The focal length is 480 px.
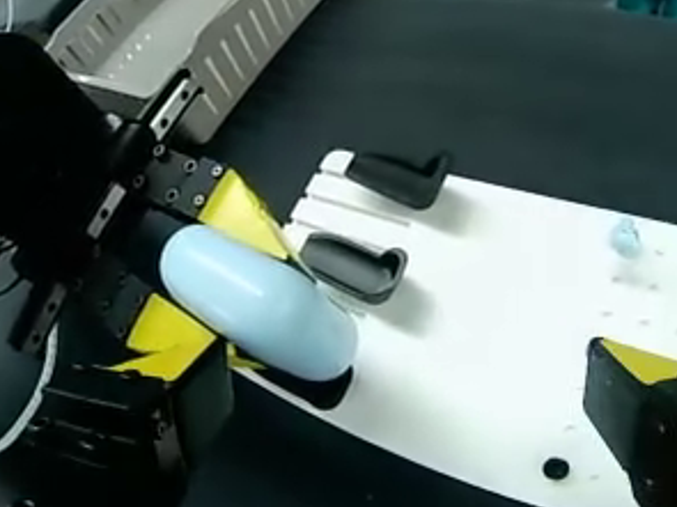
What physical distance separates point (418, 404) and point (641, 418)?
16.4cm

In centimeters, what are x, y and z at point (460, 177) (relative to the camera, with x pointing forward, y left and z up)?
(28.8, -7.5, 4.6)

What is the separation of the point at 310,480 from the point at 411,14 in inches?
14.40

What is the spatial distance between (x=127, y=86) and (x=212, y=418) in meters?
0.333

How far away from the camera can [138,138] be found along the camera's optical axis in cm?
16.9

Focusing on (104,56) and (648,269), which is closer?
(648,269)

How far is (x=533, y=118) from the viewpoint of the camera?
0.286 metres

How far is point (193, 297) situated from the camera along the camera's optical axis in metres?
0.114

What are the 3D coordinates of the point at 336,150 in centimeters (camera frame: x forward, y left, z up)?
(33.7, 0.2, 7.3)

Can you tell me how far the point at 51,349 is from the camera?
0.346 m

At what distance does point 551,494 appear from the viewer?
187 mm

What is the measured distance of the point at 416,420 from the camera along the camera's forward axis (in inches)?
8.98

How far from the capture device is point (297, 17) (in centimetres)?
42.8

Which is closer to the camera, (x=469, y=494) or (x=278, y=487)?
(x=469, y=494)

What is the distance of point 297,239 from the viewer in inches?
12.00

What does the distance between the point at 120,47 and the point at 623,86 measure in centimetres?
61.8

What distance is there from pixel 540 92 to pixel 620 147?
0.233ft

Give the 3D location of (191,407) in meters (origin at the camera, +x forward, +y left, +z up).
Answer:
(0.089, 0.029, -0.031)

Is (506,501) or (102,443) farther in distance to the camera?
(506,501)

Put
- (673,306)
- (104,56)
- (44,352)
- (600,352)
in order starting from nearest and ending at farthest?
(600,352) → (673,306) → (44,352) → (104,56)

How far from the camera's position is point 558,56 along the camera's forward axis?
0.301 meters

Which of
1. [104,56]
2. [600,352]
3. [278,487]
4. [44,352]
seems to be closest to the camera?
[600,352]

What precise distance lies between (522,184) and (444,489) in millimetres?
178
